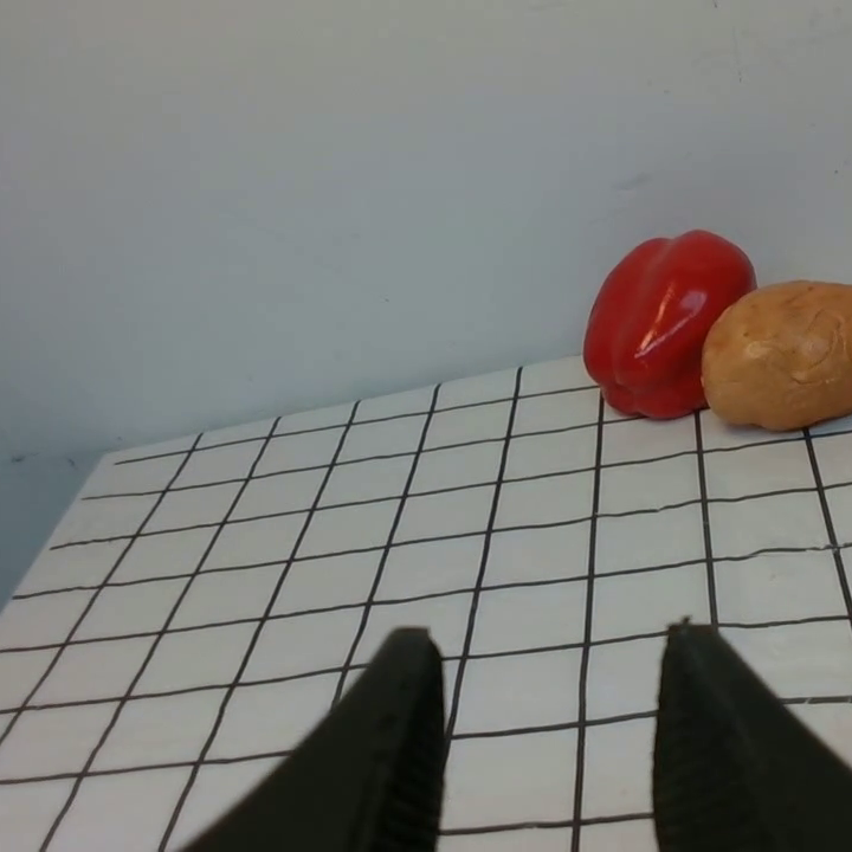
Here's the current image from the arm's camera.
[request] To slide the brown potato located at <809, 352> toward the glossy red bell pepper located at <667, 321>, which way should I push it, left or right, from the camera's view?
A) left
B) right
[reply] A
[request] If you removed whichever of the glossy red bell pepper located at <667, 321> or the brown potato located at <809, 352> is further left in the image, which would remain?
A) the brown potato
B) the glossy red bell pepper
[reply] A
